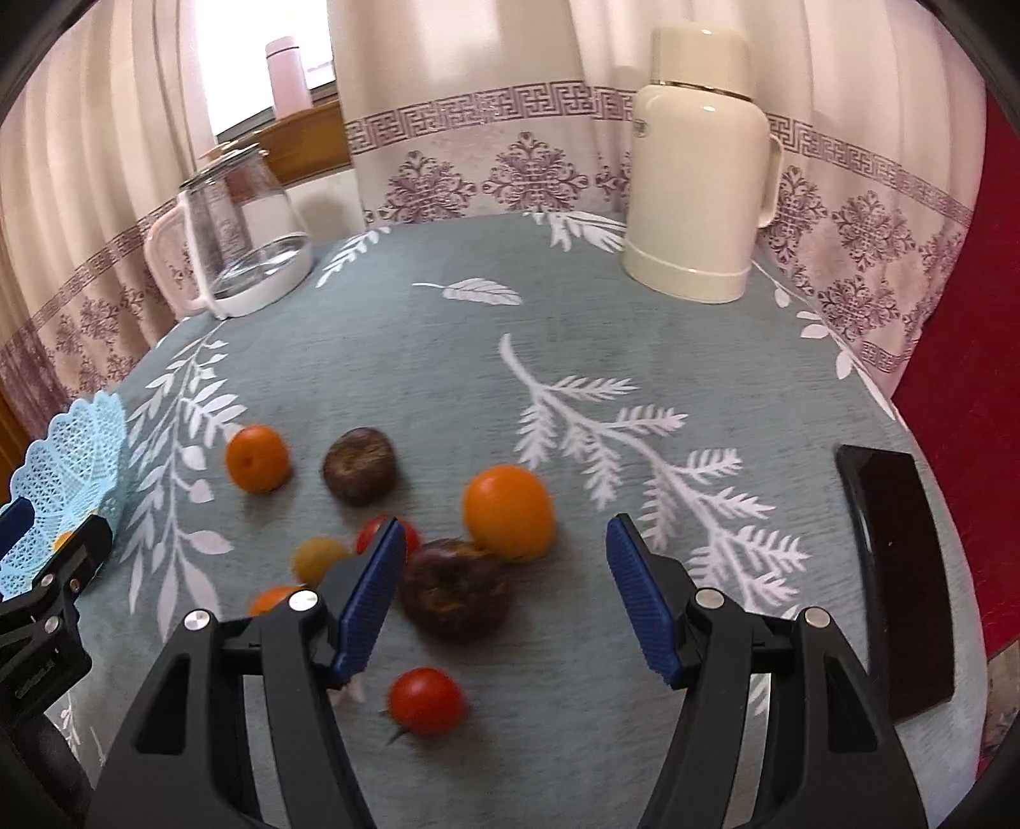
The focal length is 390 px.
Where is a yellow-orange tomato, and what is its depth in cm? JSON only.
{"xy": [508, 507], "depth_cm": 15.1}
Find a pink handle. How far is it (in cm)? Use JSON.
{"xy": [182, 306], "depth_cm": 32.8}
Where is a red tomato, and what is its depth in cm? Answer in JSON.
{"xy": [426, 701], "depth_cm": 10.7}
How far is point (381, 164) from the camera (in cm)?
43.0
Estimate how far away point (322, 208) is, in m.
0.536
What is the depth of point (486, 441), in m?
0.211
